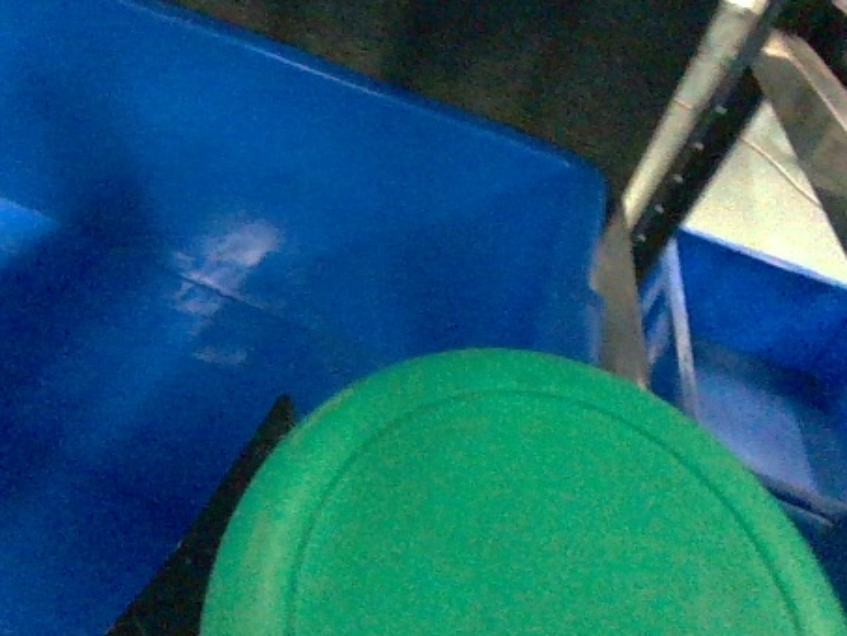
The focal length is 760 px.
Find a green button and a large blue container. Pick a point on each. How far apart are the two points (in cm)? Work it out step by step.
Green button: at (382, 507), depth ~ 8.8 cm
Large blue container: at (53, 217), depth ~ 49.9 cm
Offset in the image plane ~ 19.8 cm
Depth offset = 49.9 - 8.8 = 41.1 cm
Straight-line distance = sqrt(offset in the image plane**2 + depth offset**2) = sqrt(19.8**2 + 41.1**2) = 45.6 cm
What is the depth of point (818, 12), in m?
0.723
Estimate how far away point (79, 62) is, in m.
0.431
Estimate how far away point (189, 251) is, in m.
0.474
